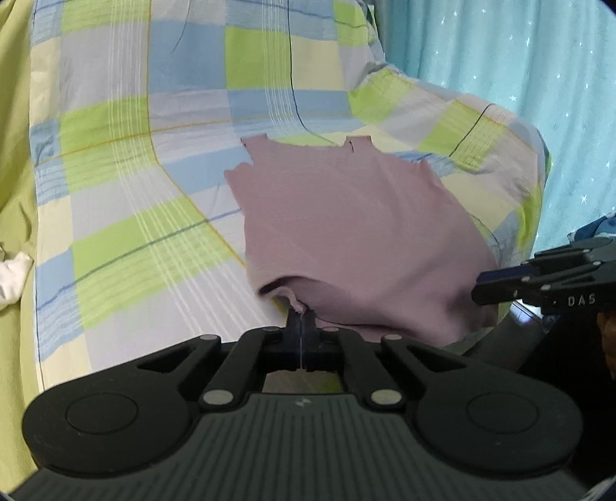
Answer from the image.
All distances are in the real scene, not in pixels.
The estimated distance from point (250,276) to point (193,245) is 81 millimeters.
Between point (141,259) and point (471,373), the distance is 292 millimeters.
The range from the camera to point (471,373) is 61 millimeters.
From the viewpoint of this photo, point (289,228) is 294 millimeters away.
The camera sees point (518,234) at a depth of 454 millimeters.
